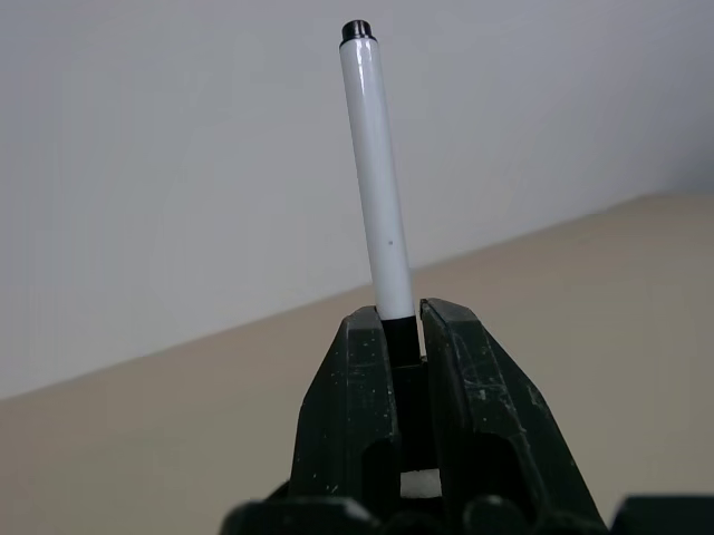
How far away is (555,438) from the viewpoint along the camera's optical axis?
2.45 inches

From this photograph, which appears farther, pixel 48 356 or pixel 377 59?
pixel 48 356

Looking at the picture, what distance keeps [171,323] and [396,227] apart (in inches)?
21.08

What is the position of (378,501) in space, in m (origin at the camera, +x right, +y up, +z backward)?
(0.003, -0.034, -0.063)

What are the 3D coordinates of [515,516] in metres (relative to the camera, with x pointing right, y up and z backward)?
(0.020, -0.032, -0.056)

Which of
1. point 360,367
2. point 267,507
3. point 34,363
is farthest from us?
point 34,363

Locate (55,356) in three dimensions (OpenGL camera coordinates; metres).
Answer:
(-0.371, -0.106, -0.534)

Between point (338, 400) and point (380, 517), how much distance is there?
1.8 centimetres

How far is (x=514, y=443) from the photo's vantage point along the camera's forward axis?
0.06m

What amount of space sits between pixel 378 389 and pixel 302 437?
0.01 meters

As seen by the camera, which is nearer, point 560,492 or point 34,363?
point 560,492

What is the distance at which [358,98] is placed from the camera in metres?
0.09

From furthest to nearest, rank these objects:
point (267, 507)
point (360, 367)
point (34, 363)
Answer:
point (34, 363)
point (360, 367)
point (267, 507)

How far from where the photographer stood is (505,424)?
0.204ft

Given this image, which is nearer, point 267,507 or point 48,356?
point 267,507

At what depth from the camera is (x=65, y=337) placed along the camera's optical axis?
530mm

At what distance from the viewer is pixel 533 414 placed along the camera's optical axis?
0.06 metres

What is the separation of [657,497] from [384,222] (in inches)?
2.51

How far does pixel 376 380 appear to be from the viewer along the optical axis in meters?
0.07

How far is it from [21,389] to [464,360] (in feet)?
2.13

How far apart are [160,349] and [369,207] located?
0.55 metres

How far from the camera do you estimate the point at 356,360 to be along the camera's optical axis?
7.4 centimetres

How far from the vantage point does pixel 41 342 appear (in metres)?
0.52
